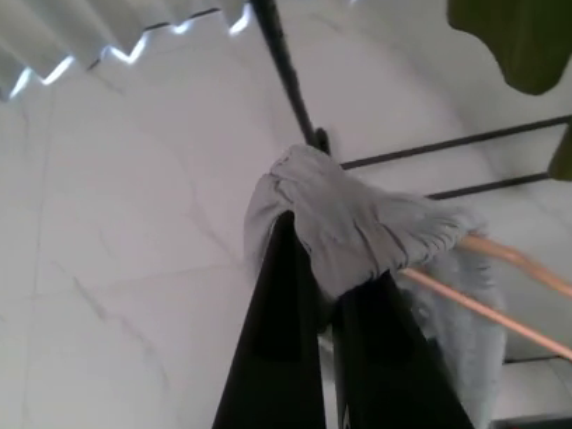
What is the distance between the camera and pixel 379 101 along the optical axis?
1.359 m

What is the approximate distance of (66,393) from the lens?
3.997 ft

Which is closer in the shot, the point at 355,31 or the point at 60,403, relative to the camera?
the point at 60,403

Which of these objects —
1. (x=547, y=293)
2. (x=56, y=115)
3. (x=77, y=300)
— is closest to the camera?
(x=547, y=293)

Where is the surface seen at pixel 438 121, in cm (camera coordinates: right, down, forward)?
(42.6, -26.0, 129.8)

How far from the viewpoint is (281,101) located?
4.695 feet

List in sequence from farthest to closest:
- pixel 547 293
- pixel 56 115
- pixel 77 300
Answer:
1. pixel 56 115
2. pixel 77 300
3. pixel 547 293

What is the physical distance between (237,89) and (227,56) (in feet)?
0.457

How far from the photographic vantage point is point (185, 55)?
157.7 cm

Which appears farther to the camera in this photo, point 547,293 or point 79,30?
point 79,30

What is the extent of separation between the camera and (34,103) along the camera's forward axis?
1647mm

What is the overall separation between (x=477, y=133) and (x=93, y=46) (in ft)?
4.302

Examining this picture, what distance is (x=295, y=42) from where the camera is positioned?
1489 millimetres

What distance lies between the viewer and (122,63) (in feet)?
5.327

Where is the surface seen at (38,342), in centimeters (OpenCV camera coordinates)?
(-72.3, 37.6, 129.5)

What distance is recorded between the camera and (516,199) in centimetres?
117.0

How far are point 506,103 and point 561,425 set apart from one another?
33.33 inches

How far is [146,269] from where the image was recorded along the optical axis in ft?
4.333

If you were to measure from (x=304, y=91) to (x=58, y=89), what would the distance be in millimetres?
918

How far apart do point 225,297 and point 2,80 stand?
46.92 inches

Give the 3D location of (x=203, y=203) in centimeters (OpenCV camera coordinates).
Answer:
(-24.5, -3.0, 136.1)

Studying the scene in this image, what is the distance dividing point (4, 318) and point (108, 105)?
2.517 feet
